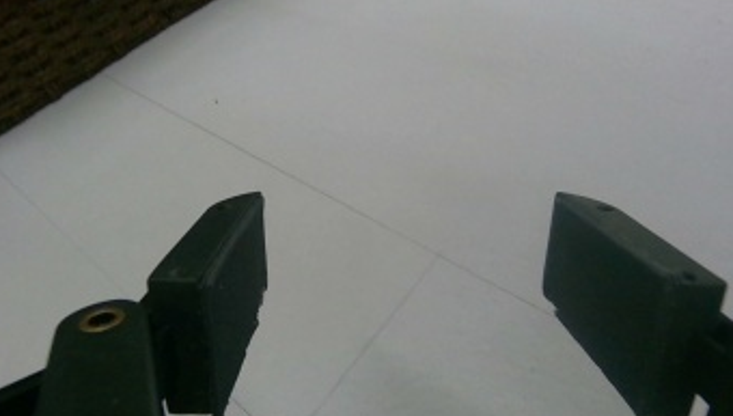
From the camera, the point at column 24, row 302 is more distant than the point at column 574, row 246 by 0.123 m.
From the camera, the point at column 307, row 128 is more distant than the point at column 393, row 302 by 0.073 m.
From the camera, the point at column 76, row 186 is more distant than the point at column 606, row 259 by 0.178 m.
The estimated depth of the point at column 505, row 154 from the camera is 0.223 m.
